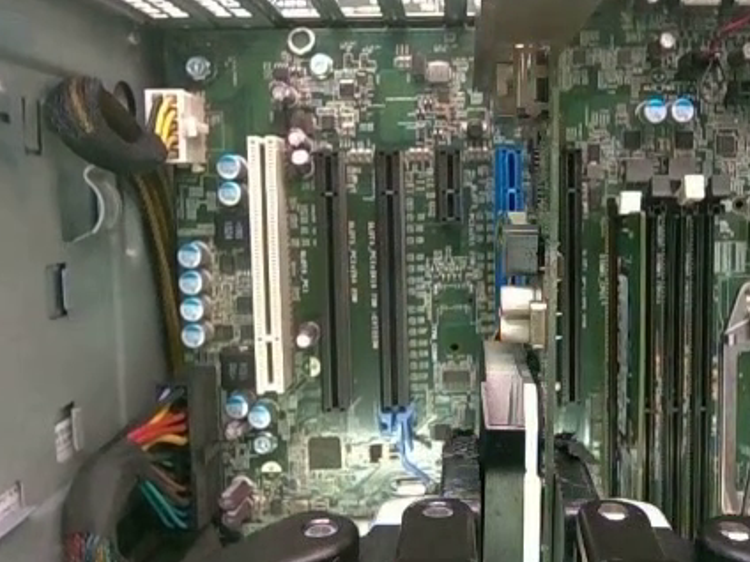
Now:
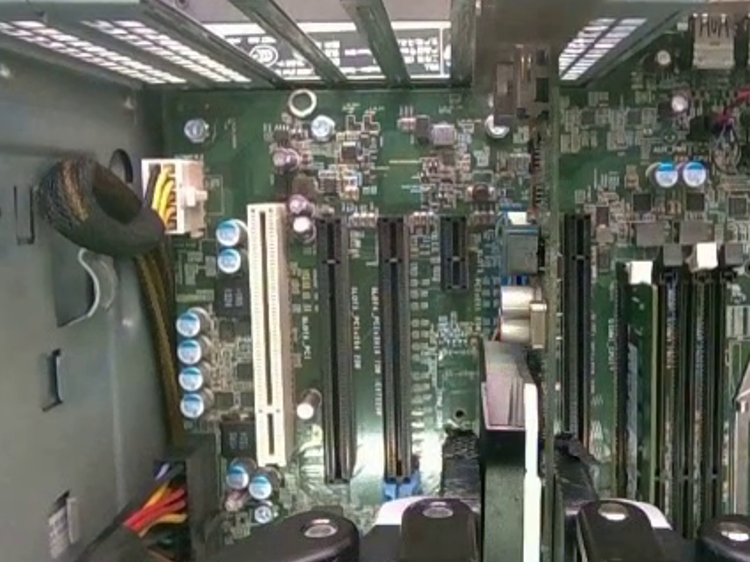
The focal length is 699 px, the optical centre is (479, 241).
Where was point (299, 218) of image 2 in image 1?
[298, 150]
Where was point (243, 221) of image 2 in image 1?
[243, 156]
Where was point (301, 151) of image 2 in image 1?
[300, 88]
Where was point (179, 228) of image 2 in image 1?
[181, 157]
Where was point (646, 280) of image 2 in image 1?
[635, 209]
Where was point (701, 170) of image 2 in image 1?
[689, 107]
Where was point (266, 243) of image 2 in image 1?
[265, 175]
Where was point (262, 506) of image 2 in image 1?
[261, 437]
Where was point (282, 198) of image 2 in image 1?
[281, 134]
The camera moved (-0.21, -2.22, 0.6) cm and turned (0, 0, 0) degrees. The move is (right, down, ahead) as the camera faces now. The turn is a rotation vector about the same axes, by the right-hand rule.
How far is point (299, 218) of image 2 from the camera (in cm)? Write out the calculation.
Match in image 1: (298, 150)
Lens distortion: small
Corrected for the turn = (298, 150) rotated by (0, 0, 0) degrees = (298, 150)
Parallax in y = 150 - 218 = -68 px
Pixels from centre = 150 - 241 = -91 px
Depth = (focal length × move down - pixels from centre × move ahead) / parallax = (699 × (-2.22) - (-91) × 0.6) / (-68) = (-1551.78 - (-54.6)) / (-68) = -1497.18 / (-68) = 22.0 cm
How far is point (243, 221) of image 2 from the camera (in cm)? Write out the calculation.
Match in image 1: (243, 156)
Lens distortion: small
Corrected for the turn = (243, 156) rotated by (0, 0, 0) degrees = (243, 156)
Parallax in y = 156 - 221 = -65 px
Pixels from centre = 156 - 241 = -85 px
Depth = (focal length × move down - pixels from centre × move ahead) / parallax = (699 × (-2.22) - (-85) × 0.6) / (-65) = (-1551.78 - (-51)) / (-65) = -1500.78 / (-65) = 23.1 cm
